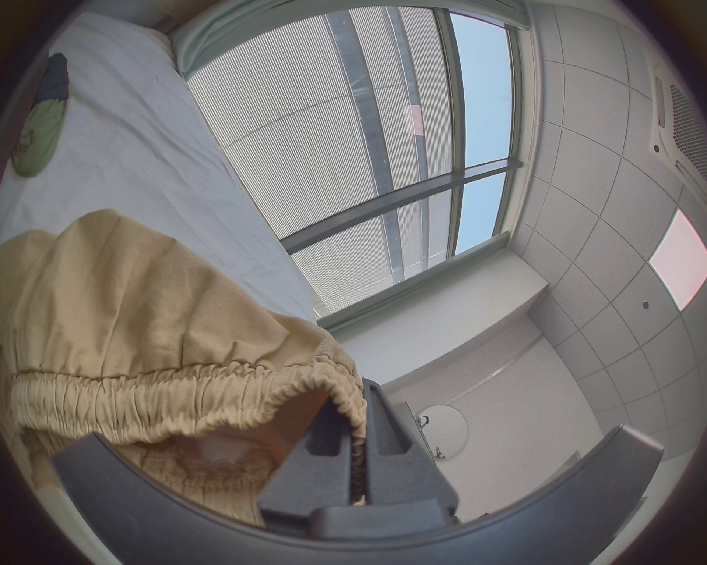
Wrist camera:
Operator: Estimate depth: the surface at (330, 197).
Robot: 1.35 m
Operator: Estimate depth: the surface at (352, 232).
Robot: 1.52 m
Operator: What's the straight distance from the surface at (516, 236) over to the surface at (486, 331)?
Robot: 1.38 m
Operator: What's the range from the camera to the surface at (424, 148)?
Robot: 1.27 m
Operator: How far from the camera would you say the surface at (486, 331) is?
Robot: 1.80 m
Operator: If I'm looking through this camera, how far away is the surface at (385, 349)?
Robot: 1.88 m
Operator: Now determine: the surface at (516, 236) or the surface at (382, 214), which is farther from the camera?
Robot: the surface at (516, 236)
